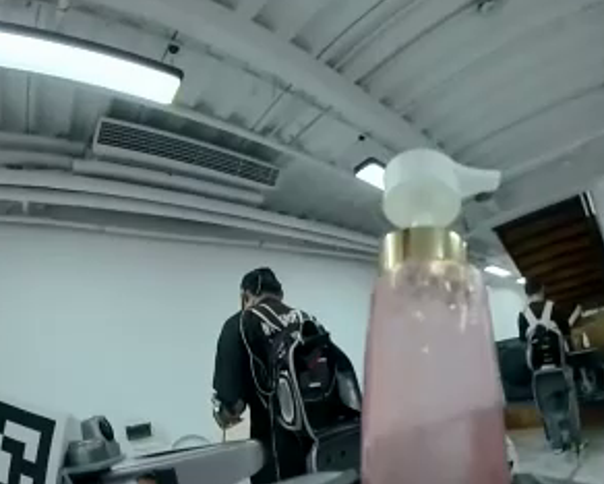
The extra depth of the spot at pixel column 321, row 284 over the spot at pixel column 272, row 83 is 4.7 feet.
The camera sees the spot at pixel column 505, row 32 at a depth of 5.1 feet.
In camera coordinates, the spot at pixel column 437, row 85 has a depth of 6.6 feet.
